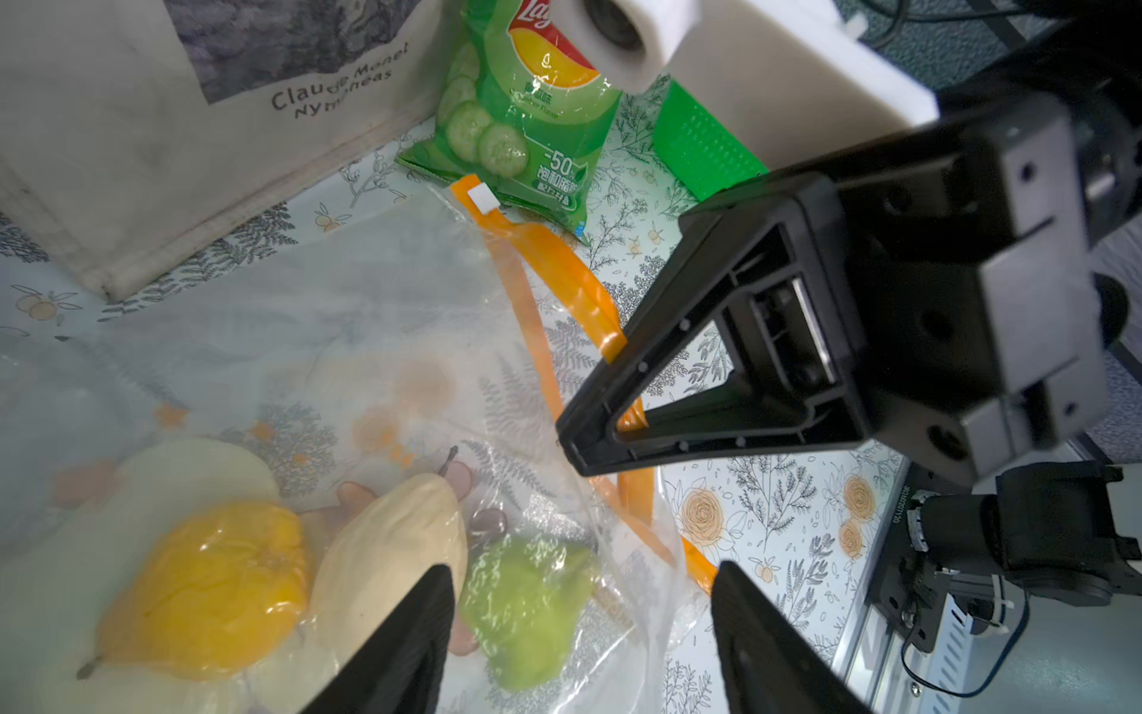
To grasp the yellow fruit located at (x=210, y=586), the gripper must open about 2.9 in.
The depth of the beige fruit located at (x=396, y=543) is 8.3 in.
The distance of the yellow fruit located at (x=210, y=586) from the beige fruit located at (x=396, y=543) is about 3.1 in.
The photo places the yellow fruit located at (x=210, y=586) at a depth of 7.3 in.
